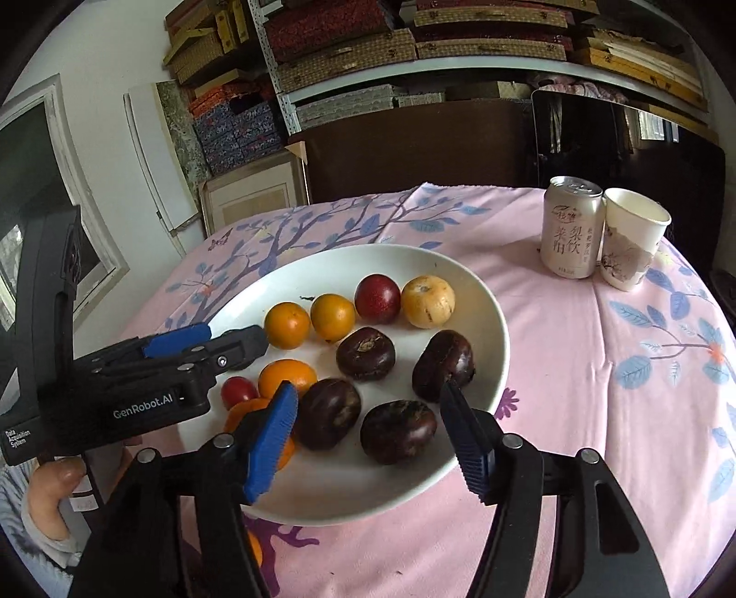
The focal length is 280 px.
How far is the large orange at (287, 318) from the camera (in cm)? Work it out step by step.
Real span ≈ 3.7 cm
Edges: (287, 301), (287, 349)
Span in the image = 349 − 301 = 48 px
Distance = focal length × real span / span in the image = 280 × 3.7 / 48 = 21.6 cm
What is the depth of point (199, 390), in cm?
9.5
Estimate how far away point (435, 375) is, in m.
0.152
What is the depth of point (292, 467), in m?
0.155
